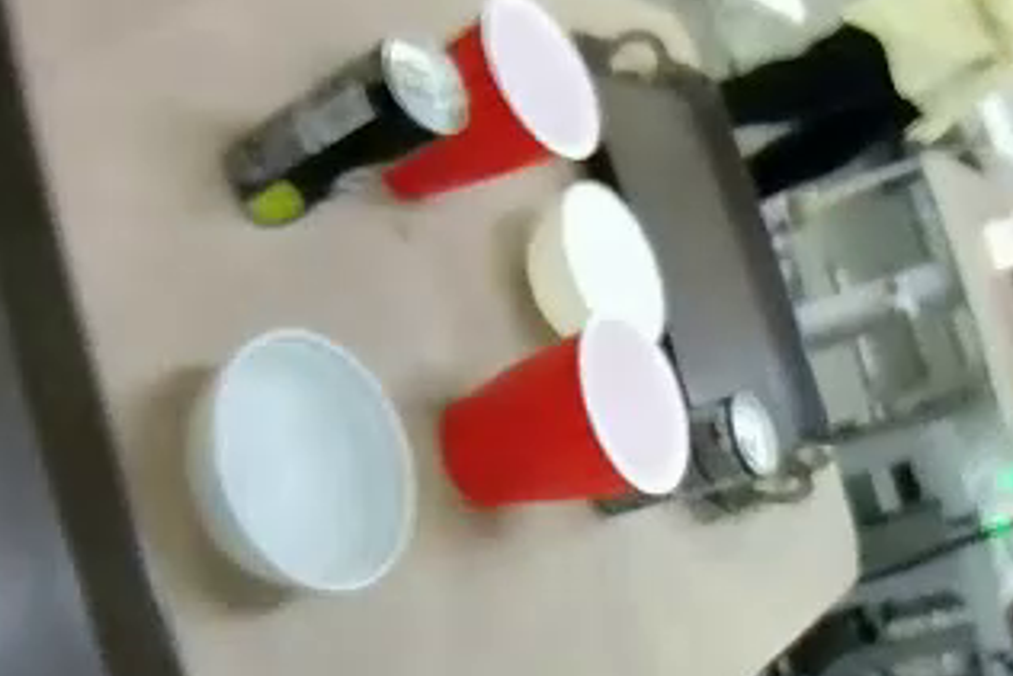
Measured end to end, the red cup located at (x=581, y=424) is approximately 13.5 cm.
